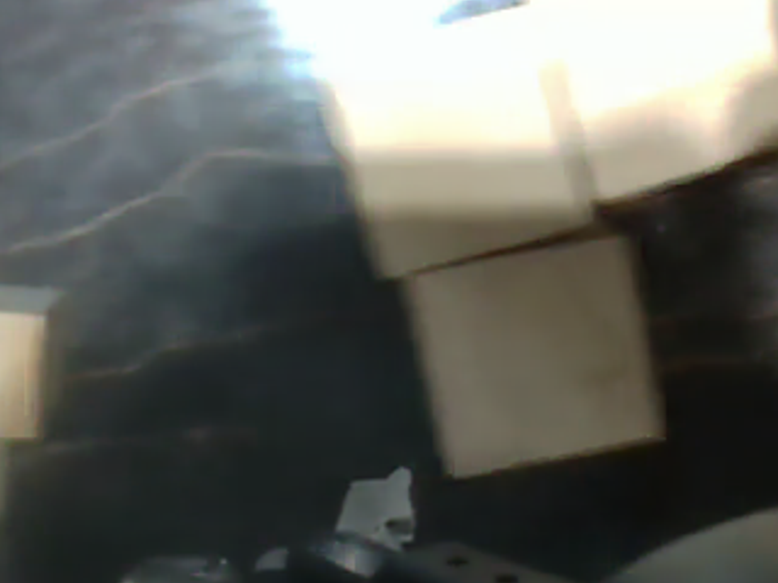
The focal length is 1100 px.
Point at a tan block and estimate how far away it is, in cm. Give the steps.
Position in the image: (438, 112)
Opposite edges: (425, 41), (483, 254)
Span in the image = sqrt((483 - 425)^2 + (254 - 41)^2) = 221 px
Physical span: about 4.8 cm
Distance = focal length * physical span / span in the image = 1100 * 4.8 / 221 = 23.9 cm
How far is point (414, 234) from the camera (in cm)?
24.0
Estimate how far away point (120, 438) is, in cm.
29.2
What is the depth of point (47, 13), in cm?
27.4
